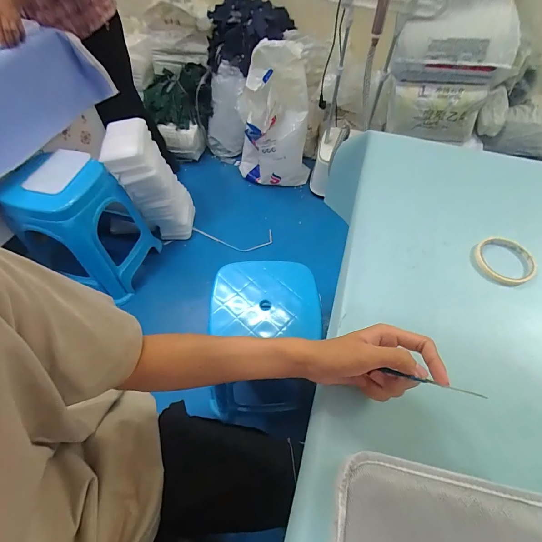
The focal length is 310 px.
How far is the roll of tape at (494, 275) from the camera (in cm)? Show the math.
Edge pixels: (472, 262), (536, 263)
Physical size ≈ 10.2 cm
Size in the image = √((536 - 472)² + (263 - 262)²) = 64 px
Distance from the camera = focal length · physical size / size in the image = 310 · 10.2 / 64 = 49.4 cm
